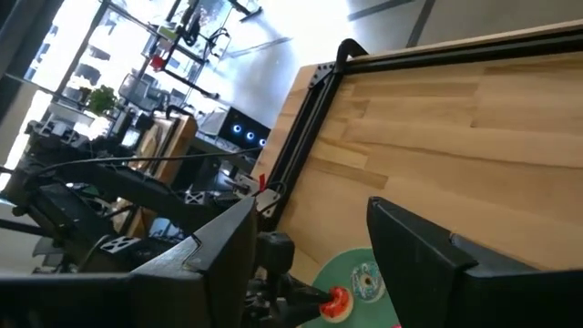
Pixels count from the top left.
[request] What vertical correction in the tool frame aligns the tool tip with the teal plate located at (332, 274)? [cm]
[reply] Down by 24.0 centimetres
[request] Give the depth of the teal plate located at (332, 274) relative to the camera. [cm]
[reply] 41.8 centimetres
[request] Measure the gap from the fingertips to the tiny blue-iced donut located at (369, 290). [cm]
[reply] 30.7 centimetres
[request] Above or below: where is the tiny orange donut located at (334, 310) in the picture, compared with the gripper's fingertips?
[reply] Below
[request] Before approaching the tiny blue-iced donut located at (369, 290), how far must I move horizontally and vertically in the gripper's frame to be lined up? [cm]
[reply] Right by 8.8 centimetres and down by 22.2 centimetres
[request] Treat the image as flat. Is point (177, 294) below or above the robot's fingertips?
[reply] Below
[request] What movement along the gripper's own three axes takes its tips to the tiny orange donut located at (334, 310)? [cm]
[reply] Right by 4.8 centimetres, down by 26.2 centimetres and forward by 19.9 centimetres
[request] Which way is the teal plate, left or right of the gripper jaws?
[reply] Right
